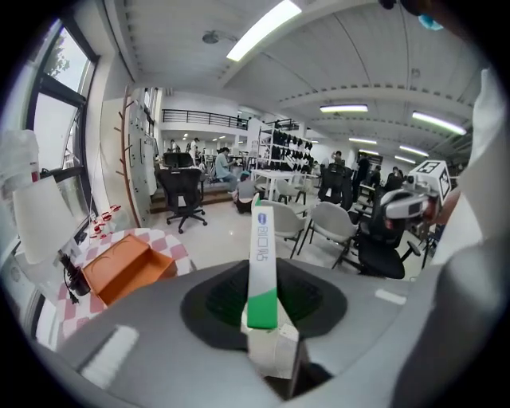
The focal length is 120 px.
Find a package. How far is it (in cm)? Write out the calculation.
Location: (262, 263)
Endpoints: (249, 263), (276, 263)
Apparent span = 276 - 249 = 27 px
Real span ≈ 2.2 cm
Distance from the camera = focal length · real span / apparent span = 120 · 2.2 / 27 = 9.8 cm
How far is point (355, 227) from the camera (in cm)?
88.1
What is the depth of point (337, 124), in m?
3.548
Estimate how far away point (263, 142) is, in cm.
318.6
